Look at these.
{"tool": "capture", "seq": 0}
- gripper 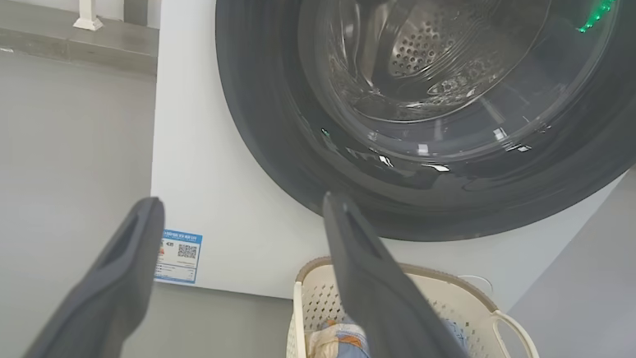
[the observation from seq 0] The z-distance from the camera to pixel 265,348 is 591 millimeters.
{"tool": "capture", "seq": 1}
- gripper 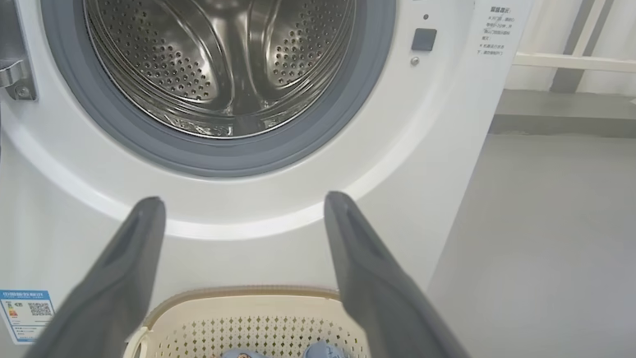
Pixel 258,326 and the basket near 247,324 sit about 17 millimeters from each other.
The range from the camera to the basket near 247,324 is 547 millimeters.
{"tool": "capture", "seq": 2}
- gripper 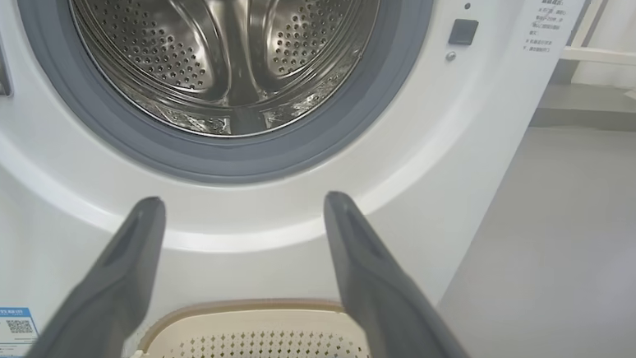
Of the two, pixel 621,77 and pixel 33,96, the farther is pixel 621,77.
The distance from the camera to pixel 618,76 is 1604 millimeters.
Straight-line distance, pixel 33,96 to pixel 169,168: 135 millimeters.
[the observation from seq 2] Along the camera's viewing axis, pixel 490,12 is 366 millimeters out.
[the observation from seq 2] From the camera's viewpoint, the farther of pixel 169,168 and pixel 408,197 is pixel 408,197.
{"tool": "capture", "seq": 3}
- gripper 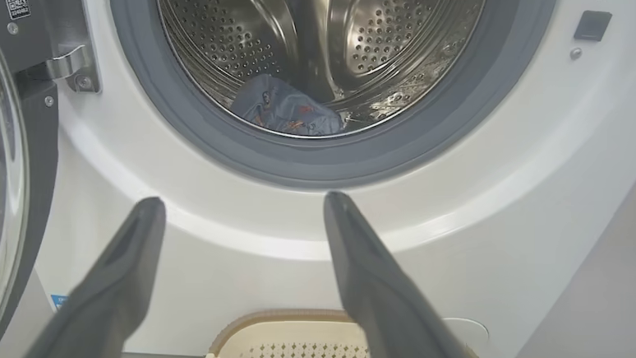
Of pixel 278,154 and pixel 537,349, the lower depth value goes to pixel 278,154.
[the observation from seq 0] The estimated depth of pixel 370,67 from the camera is 481 millimeters.
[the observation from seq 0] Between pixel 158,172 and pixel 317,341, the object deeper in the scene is pixel 317,341.
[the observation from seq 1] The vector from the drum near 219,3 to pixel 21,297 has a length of 534 millimeters.
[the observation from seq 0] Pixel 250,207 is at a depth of 521 millimeters.
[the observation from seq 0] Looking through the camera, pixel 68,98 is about 961 millimeters away.
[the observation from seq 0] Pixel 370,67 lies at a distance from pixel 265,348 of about 417 millimeters.
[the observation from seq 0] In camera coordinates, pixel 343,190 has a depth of 476 millimeters.
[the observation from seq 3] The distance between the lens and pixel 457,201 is 414 millimeters.
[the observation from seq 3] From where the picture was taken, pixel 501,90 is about 356 millimeters away.
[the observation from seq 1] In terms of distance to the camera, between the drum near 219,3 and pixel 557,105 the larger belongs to pixel 557,105.
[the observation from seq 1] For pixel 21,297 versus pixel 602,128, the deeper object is pixel 602,128.
